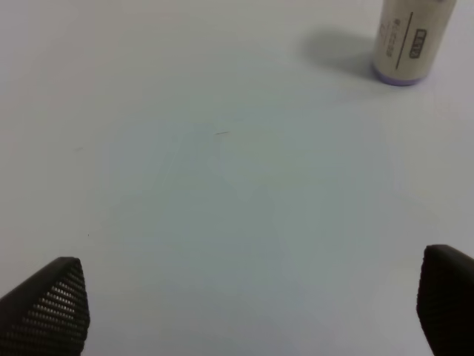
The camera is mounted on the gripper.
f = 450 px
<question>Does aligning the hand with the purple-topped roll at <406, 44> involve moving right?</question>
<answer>yes</answer>
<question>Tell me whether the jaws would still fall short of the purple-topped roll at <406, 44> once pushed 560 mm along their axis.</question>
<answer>no</answer>
